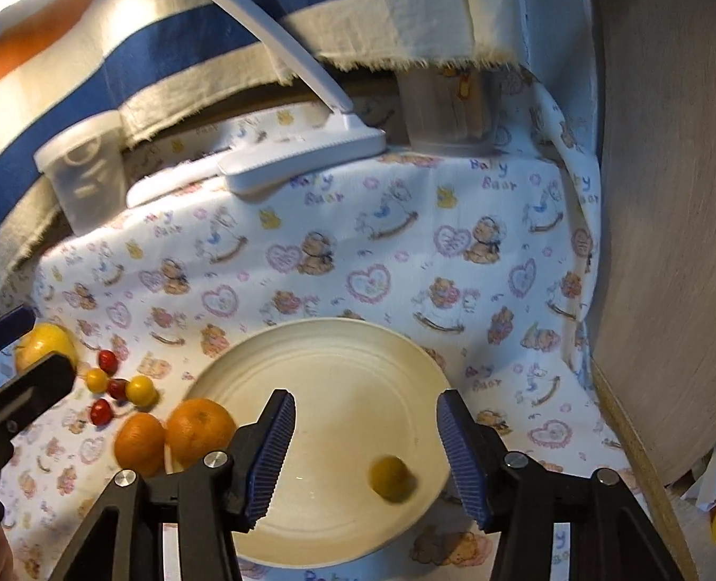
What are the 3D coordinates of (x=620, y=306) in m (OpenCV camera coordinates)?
(0.203, 0.008, 0.191)

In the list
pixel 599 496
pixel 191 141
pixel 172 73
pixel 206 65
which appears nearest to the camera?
pixel 599 496

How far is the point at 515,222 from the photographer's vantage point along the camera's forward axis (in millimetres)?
224

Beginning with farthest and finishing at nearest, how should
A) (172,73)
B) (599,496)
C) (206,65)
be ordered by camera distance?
(206,65) > (172,73) > (599,496)

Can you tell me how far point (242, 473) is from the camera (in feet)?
0.224

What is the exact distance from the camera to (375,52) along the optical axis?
157 millimetres

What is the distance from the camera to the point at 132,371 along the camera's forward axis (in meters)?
0.274

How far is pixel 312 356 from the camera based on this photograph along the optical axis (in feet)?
0.844

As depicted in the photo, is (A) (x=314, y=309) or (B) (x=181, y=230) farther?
(A) (x=314, y=309)

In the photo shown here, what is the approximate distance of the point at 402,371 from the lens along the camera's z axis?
228mm

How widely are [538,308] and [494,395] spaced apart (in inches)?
3.41

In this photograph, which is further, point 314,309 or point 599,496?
point 314,309

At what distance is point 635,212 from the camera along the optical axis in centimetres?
16.3

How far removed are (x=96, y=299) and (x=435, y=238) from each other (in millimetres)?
337

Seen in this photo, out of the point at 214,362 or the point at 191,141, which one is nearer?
the point at 214,362

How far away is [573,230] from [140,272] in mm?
382

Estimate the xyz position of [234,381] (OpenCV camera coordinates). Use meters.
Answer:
(-0.100, 0.072, 0.242)

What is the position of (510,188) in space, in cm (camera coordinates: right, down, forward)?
(11.3, -7.9, 21.7)

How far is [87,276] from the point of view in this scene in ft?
0.795

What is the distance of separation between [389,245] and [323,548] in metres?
0.209

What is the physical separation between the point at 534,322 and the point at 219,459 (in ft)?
0.895

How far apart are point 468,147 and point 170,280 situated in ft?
0.884

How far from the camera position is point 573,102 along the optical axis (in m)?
0.200
